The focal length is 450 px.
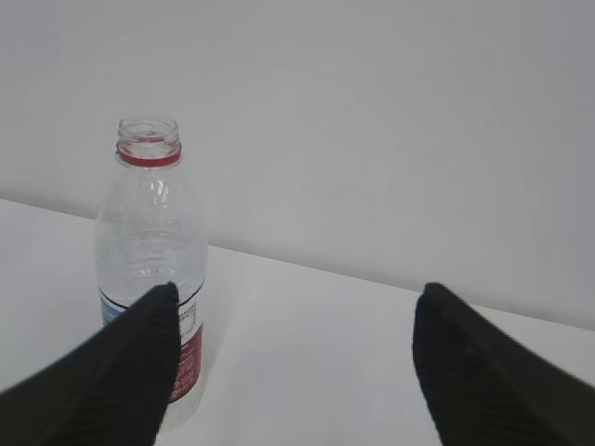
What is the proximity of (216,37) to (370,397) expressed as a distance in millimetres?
329

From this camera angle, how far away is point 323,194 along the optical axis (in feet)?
1.530

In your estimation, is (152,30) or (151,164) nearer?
(151,164)

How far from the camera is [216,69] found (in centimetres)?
41.4

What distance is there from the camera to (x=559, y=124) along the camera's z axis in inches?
15.17

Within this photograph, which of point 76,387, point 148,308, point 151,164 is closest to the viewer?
point 76,387

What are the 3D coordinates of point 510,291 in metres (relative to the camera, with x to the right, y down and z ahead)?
(0.223, 0.090, 0.485)

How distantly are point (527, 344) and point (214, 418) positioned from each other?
11.96 inches

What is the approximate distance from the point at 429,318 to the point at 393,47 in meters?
0.318

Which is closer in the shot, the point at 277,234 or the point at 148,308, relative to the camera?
the point at 148,308

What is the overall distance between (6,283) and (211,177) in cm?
21.0

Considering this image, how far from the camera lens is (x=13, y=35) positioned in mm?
423

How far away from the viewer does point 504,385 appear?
0.075 meters

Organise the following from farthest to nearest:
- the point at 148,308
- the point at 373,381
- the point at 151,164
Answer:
1. the point at 373,381
2. the point at 151,164
3. the point at 148,308

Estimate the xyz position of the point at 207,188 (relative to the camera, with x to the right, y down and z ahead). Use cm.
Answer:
(-9.8, -1.9, 48.6)

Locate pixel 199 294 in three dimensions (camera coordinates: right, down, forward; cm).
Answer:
(-6.1, 5.4, 27.8)

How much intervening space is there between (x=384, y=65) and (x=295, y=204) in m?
0.167

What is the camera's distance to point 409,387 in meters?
0.384

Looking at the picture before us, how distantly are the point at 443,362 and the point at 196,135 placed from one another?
1.291 ft

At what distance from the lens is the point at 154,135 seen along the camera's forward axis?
23.6cm

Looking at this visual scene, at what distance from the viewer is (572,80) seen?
363 millimetres

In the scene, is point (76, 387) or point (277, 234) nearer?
point (76, 387)

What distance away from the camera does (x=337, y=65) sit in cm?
39.4
